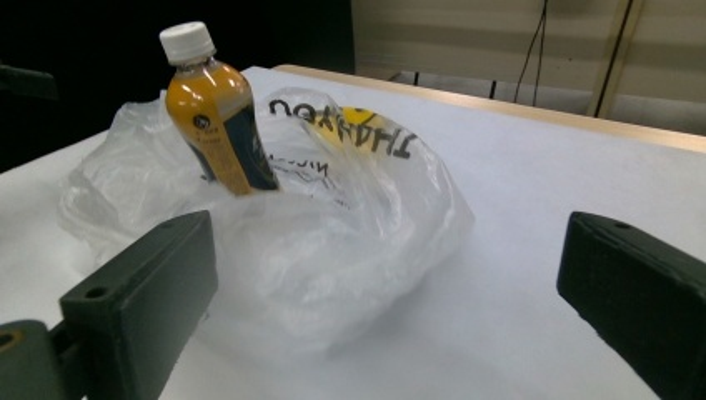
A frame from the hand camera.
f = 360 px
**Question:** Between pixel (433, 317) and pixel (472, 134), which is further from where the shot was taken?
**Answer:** pixel (472, 134)

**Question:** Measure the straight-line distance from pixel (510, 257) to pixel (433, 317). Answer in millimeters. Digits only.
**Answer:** 76

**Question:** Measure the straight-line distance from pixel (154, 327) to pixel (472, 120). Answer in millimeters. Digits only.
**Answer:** 413

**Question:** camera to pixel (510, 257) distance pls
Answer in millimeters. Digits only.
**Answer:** 258

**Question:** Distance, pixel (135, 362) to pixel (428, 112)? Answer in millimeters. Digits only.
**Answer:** 433

